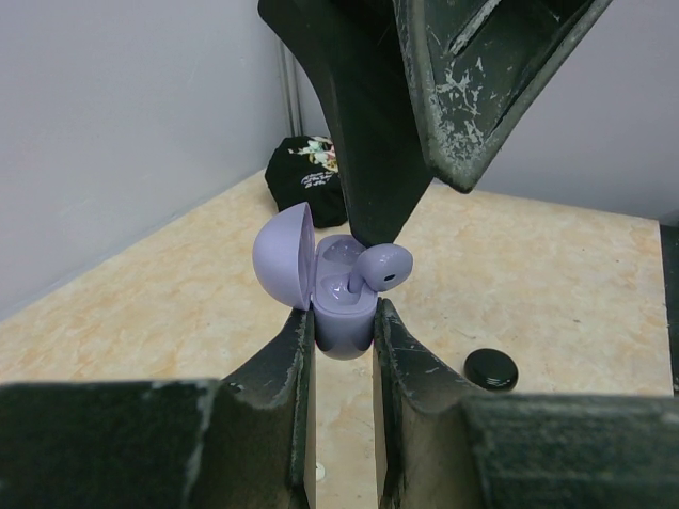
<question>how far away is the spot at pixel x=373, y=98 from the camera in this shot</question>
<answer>150 mm.</answer>
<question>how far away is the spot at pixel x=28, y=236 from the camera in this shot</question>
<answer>535 mm.</answer>
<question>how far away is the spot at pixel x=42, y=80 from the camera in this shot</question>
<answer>505 mm.</answer>
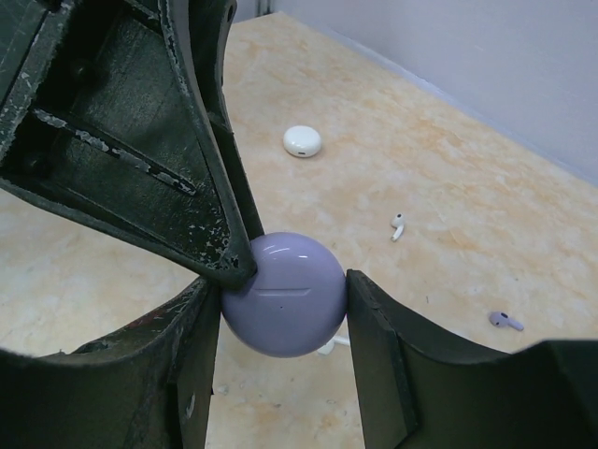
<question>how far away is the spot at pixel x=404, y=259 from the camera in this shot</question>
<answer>385 mm.</answer>
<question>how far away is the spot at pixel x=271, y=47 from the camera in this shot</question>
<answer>648 mm.</answer>
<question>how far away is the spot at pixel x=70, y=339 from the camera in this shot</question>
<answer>293 mm.</answer>
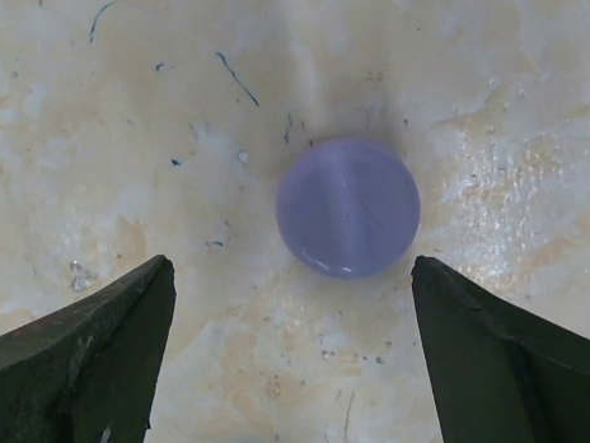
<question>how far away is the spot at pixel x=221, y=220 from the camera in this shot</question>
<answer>191 mm.</answer>
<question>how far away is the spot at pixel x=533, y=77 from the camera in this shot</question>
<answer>168 mm.</answer>
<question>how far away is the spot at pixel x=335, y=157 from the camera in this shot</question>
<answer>170 mm.</answer>
